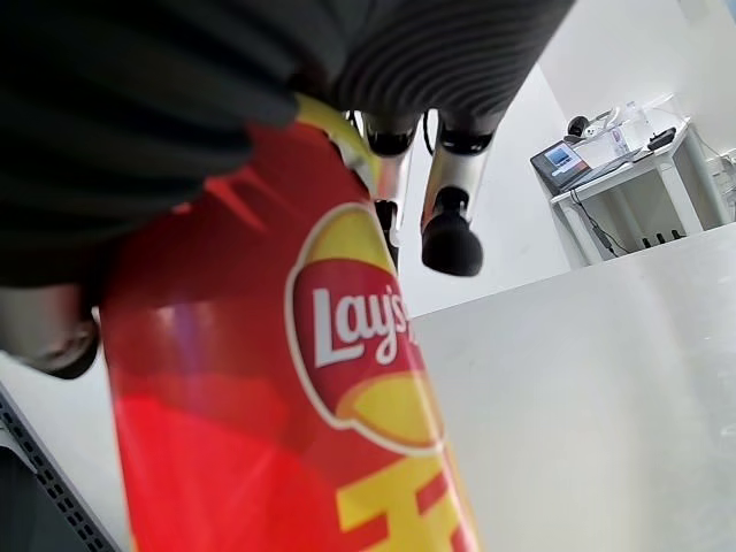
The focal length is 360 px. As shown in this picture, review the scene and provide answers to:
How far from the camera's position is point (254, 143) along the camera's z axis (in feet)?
0.21

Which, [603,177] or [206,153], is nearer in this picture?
[206,153]

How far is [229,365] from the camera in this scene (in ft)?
0.19

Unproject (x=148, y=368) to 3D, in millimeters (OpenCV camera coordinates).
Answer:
(-34, 13, 61)

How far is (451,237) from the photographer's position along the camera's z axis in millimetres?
119

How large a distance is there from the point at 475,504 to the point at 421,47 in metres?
0.26

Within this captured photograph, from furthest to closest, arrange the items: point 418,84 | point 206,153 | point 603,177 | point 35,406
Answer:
point 603,177
point 35,406
point 418,84
point 206,153

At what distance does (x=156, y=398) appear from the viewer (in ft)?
0.20

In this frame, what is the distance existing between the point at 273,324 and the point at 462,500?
0.05m

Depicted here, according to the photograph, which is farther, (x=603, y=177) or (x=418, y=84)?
(x=603, y=177)

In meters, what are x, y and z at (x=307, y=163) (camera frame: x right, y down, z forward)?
(-0.008, -0.025, 0.069)

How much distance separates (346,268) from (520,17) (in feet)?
0.17

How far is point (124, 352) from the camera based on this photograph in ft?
0.21

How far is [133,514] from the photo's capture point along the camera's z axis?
0.06 meters

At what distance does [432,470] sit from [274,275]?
0.04 metres

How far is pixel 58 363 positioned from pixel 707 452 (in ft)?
0.89

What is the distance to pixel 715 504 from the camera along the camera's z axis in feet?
0.52

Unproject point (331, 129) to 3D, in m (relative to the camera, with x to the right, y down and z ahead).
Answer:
(-0.004, -0.033, 0.073)

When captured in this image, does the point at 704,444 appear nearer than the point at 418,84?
No

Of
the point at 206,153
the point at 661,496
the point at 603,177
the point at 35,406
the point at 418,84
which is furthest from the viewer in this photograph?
the point at 603,177

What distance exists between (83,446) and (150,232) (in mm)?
665

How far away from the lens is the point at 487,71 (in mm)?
73

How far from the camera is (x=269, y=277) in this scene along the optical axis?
6.2 cm
